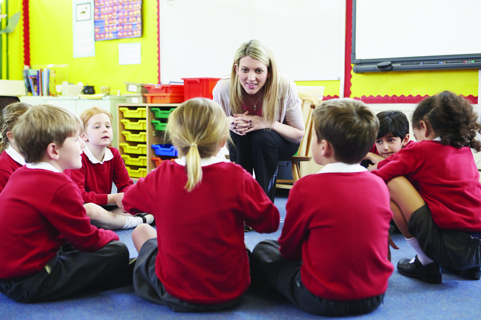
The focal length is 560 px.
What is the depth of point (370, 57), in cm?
357.3
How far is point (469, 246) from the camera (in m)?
1.871
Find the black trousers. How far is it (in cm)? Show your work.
Position in the image: (294, 287)
Edge pixels: (250, 259), (367, 313)
Span in pixels = √((367 - 250)² + (313 - 259)²) = 129 px
Actual span ≈ 39.6 cm
Depth = focal length · actual span / span in pixels = 560 · 39.6 / 129 = 171.9 cm
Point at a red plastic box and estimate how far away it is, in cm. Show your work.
Position in the image: (165, 88)
Edge pixels: (145, 88), (183, 89)
Span in pixels = √((183 - 145)² + (89 - 88)²) = 38 px
Actual span ≈ 27.4 cm
Depth = focal length · actual span / span in pixels = 560 · 27.4 / 38 = 403.8 cm
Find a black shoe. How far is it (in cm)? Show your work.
Position in the image: (421, 270)
Edge pixels: (397, 265), (442, 276)
Span in pixels = √((442 - 397)² + (276 - 265)²) = 46 px
Actual span ≈ 16.3 cm
Depth = focal length · actual span / span in pixels = 560 · 16.3 / 46 = 198.4 cm
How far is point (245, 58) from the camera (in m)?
2.427
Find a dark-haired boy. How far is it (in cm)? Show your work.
Position in the image: (333, 224)
Edge pixels: (318, 314), (350, 99)
Span in pixels = √((350 - 318)² + (314 - 99)²) = 217 px
Actual span ≈ 63.9 cm
Depth = focal length · actual span / span in pixels = 560 · 63.9 / 217 = 164.9 cm
